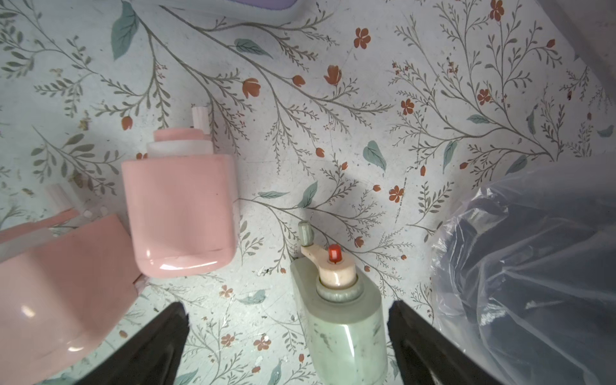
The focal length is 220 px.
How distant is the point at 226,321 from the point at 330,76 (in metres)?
0.238

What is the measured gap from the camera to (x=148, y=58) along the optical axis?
0.167 m

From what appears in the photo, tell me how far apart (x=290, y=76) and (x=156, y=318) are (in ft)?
0.592

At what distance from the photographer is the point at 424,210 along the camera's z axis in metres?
0.230

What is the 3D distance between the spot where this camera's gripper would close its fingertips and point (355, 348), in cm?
6.8

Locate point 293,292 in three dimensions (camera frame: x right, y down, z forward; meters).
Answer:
(0.000, 0.096, 0.217)

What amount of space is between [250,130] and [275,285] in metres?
0.141

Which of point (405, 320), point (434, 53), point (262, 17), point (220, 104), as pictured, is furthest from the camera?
point (434, 53)

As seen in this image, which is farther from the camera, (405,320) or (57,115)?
(57,115)

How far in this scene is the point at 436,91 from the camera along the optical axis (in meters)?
0.211

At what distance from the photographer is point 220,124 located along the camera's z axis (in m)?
0.183

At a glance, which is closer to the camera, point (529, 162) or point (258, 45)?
point (258, 45)

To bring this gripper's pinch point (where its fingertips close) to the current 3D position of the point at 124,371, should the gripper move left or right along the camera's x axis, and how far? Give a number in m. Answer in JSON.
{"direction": "left", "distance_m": 0.045}

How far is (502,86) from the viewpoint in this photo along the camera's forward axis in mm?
222

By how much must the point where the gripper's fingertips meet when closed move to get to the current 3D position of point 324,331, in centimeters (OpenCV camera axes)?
(2.0, 3.4, 4.1)

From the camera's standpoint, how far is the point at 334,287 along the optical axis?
0.476 feet

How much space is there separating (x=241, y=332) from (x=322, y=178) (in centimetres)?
16.4

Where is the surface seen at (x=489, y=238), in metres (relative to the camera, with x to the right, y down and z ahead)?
(0.165, 0.038, 0.181)

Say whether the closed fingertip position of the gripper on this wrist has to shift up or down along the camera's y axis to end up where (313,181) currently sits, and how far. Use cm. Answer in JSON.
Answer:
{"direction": "up", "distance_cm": 5.8}

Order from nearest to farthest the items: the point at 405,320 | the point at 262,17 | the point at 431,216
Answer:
the point at 405,320 → the point at 262,17 → the point at 431,216

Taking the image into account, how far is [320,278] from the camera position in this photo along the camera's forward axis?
0.499 feet

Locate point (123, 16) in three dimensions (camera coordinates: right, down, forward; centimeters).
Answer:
(-12.7, -12.2, 16.1)

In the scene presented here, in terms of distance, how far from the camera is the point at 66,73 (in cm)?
16.0

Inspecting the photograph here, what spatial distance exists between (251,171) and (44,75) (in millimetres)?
162

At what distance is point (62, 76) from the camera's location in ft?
0.523

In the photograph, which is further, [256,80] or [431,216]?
[431,216]

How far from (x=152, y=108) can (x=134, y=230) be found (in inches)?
4.16
